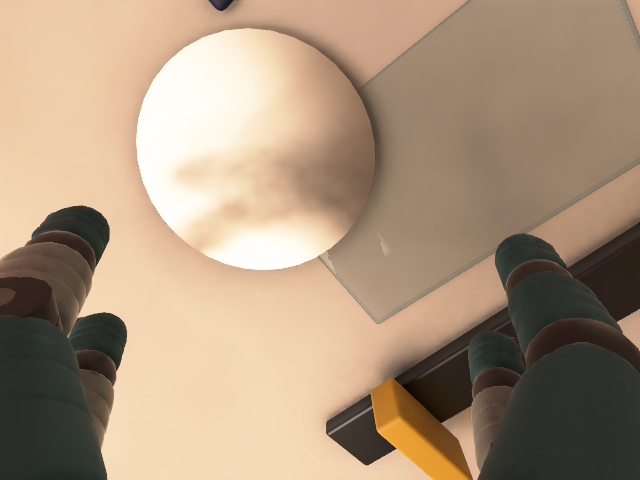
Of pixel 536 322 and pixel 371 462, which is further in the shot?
pixel 371 462

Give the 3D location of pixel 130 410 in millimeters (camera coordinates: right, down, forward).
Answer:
(-101, 90, 209)

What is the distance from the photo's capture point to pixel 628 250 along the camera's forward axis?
16.2cm

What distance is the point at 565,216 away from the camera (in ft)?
0.543

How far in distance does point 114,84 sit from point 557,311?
0.507 ft

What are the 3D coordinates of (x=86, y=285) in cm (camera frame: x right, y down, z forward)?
(-5.3, 1.0, 9.0)

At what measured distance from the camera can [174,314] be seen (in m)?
0.184

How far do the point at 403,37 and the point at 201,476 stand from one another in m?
0.250

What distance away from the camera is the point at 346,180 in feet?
0.493

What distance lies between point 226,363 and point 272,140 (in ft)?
0.376

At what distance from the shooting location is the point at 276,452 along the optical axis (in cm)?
22.4

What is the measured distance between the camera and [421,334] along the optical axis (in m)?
0.190

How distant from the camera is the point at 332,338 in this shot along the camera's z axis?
191mm

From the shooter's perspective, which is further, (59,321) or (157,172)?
(157,172)

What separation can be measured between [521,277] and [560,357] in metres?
0.038

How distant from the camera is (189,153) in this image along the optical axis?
14.8 centimetres

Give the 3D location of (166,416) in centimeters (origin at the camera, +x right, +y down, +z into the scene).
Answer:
(-8.2, 9.5, 21.1)

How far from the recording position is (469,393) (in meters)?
0.194

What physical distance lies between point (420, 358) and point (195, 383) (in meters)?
0.115

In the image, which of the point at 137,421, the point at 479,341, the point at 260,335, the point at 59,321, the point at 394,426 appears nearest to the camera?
the point at 59,321

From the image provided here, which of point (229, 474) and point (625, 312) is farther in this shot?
point (229, 474)

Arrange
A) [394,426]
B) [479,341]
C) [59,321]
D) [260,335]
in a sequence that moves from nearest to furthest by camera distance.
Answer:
[59,321]
[479,341]
[394,426]
[260,335]

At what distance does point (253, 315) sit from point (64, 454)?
0.460 feet
